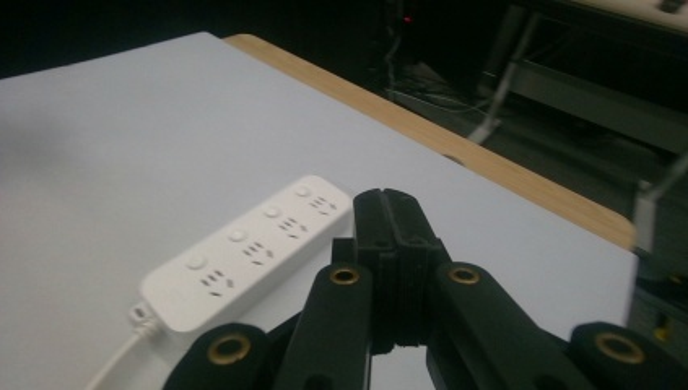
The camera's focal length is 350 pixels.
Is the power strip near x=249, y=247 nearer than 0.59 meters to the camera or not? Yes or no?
Yes.
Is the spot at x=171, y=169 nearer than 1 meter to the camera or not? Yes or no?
Yes.
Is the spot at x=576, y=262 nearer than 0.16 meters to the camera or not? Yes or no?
No.
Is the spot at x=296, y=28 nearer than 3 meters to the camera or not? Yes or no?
Yes.
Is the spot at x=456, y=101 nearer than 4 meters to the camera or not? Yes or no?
Yes.
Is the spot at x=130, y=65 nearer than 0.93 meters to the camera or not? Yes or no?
Yes.
